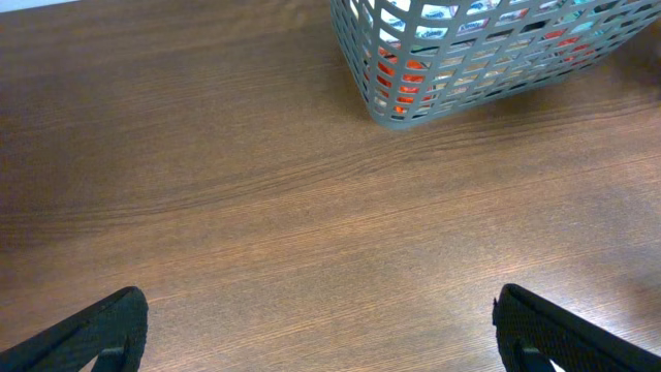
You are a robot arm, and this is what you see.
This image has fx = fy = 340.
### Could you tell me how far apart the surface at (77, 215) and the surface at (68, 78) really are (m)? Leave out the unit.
0.228

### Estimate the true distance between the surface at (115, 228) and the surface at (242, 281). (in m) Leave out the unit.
0.182

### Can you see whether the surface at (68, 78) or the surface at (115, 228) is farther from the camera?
surface at (68, 78)

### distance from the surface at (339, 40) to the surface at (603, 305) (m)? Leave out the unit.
0.504

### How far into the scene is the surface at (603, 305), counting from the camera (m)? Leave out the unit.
0.399

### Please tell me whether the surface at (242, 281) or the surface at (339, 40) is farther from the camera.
surface at (339, 40)

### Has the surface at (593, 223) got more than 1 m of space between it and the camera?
no

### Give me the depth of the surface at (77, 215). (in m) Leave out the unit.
0.434

